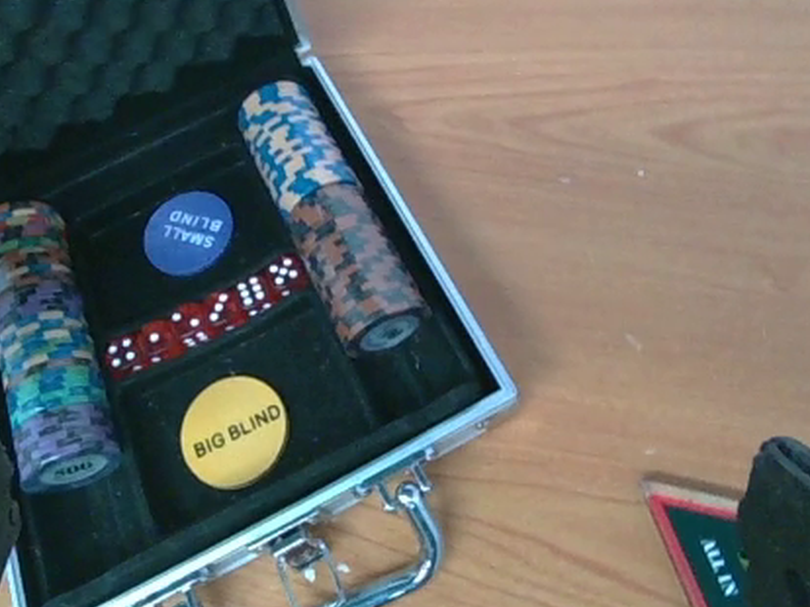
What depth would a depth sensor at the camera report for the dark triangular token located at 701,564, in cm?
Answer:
27
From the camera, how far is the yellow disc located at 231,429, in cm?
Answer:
32
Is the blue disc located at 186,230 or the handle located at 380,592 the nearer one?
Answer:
handle
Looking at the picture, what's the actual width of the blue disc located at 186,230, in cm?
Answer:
5
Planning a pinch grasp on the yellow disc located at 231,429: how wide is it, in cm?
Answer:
5
